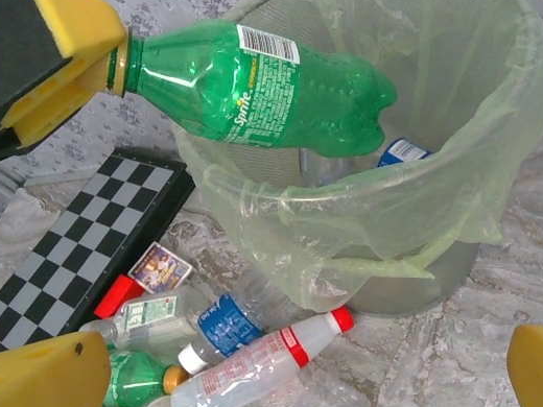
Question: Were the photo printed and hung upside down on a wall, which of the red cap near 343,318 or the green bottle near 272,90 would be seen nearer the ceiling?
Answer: The red cap

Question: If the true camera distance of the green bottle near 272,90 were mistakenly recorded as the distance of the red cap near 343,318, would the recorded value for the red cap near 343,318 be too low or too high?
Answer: Too low

